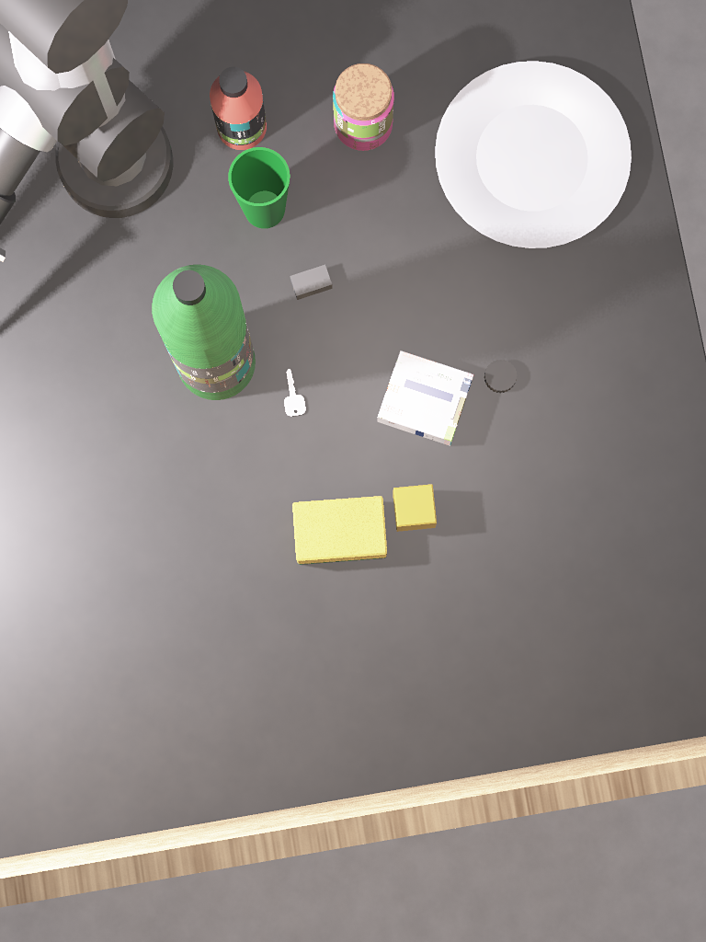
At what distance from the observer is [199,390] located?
1836 mm

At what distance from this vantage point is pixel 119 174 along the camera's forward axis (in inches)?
70.54

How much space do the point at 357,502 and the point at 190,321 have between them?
12.36 inches

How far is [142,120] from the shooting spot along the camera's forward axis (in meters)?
1.732

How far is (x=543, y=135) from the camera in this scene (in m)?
1.922

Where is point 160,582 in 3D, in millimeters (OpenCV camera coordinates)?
(-211, 123, 1842)

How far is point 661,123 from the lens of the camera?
9.364 feet

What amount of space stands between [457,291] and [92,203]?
1.382 ft

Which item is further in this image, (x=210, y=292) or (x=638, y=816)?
(x=638, y=816)

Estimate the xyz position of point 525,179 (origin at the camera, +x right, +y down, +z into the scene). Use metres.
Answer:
(0.197, -0.332, 1.913)

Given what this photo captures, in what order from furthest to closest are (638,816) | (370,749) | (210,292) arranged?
(638,816)
(370,749)
(210,292)

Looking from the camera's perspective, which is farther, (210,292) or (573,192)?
(573,192)

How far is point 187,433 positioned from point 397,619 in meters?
0.312

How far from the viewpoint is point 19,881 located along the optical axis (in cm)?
120.9

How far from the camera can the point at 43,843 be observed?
179.6 centimetres

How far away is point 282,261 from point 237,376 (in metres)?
0.171

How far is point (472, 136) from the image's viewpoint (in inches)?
75.55

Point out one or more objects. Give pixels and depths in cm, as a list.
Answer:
- plate [533, 155]: 191.8 cm
- box [425, 397]: 184.7 cm
